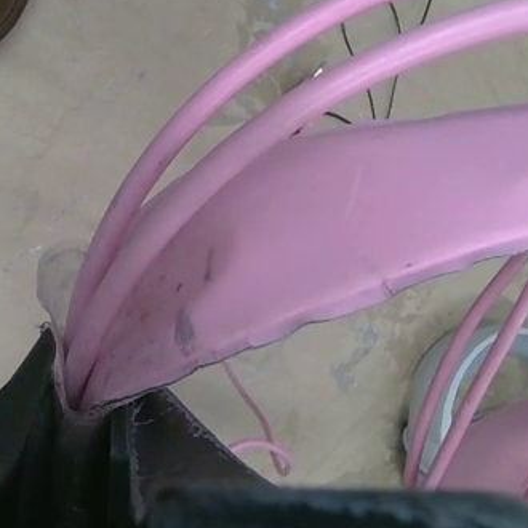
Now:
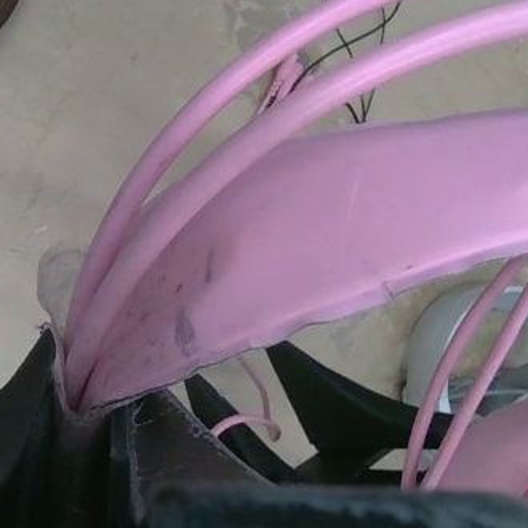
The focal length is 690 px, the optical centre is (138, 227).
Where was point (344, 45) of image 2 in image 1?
hidden
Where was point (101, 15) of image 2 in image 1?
[109, 29]
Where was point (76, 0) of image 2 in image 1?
[83, 13]
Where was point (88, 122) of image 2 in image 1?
[91, 140]
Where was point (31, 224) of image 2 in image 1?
[25, 243]
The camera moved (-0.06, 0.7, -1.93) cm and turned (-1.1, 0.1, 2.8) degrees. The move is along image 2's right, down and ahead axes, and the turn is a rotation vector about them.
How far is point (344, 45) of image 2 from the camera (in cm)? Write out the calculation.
Match in image 1: hidden, so can't triangulate
Depth by eye ≈ 52.1 cm
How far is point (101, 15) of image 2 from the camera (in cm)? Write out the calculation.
Match in image 1: (109, 29)
Lens distortion: small
Without the rotation = (109, 29) rotated by (1.1, -0.1, -2.8) degrees = (98, 16)
Disparity in x = 98 - 101 = -3 px, too small to triangulate
Depth by eye ≈ 43.6 cm
